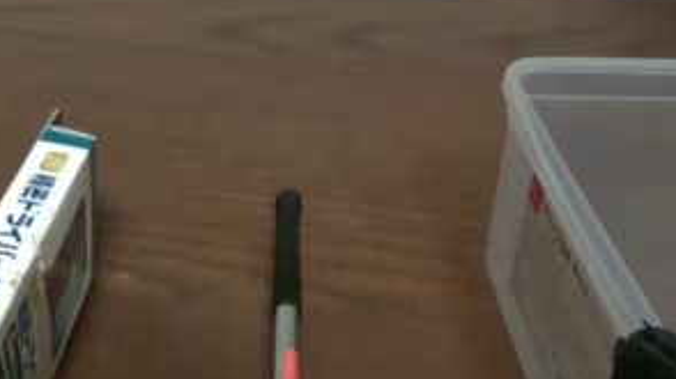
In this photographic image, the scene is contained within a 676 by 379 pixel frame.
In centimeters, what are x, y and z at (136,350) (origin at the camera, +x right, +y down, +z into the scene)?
(-8.1, 6.4, 30.0)

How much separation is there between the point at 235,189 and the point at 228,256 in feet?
0.159

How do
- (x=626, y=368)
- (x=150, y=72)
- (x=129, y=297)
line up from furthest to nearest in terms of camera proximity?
(x=150, y=72) → (x=129, y=297) → (x=626, y=368)

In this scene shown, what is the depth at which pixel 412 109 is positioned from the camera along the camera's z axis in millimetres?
460

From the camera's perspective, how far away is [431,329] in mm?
328

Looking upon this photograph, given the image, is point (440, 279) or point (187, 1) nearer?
point (440, 279)

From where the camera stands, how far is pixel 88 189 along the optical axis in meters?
0.282

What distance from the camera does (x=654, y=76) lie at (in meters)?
0.306

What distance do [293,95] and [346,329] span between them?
183 mm

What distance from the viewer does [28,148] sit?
39.4 cm

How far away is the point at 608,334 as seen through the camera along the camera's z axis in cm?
21.3

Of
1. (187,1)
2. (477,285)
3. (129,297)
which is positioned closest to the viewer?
(129,297)

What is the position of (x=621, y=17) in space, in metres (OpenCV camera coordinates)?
(0.214, -0.133, 0.587)

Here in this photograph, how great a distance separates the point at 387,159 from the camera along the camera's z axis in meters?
0.418

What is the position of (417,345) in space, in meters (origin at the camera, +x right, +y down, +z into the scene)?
(0.031, 0.063, 0.320)

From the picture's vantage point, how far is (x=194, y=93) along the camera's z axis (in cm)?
45.3

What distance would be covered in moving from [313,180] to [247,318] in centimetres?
9.9

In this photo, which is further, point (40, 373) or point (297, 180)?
point (297, 180)

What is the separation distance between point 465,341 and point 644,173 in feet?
0.344

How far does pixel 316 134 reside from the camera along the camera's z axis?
0.431m

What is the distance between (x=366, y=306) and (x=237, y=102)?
172mm

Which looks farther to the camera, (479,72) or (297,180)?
(479,72)

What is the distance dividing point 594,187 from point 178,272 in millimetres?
184
